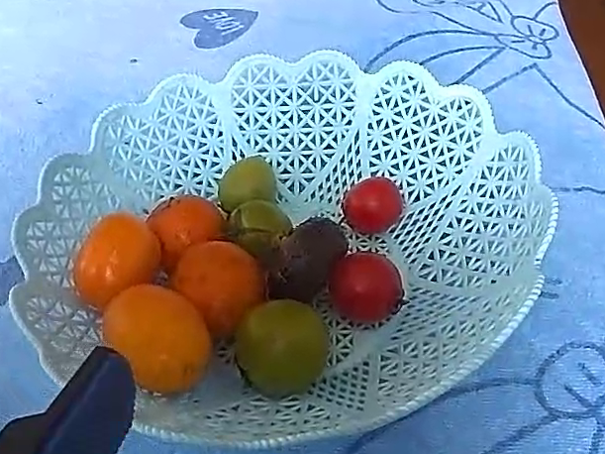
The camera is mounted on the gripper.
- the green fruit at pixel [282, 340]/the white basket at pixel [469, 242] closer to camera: green fruit
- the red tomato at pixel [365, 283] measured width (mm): 29
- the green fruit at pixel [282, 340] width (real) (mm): 34
